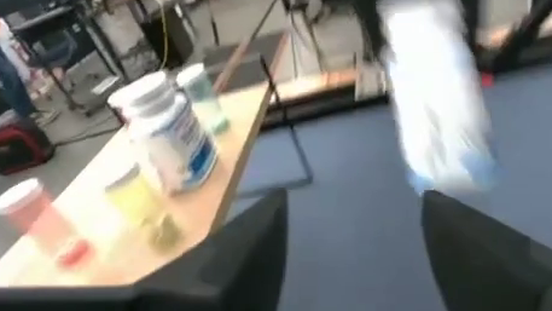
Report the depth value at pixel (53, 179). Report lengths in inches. 122.3 inches
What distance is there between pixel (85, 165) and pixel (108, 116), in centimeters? 83.2 centimeters
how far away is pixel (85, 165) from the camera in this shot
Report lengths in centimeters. 309.7 centimeters
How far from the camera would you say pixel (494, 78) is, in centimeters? 53.6 centimeters
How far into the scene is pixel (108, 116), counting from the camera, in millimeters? 3797 millimeters
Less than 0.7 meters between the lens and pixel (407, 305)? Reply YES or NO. YES
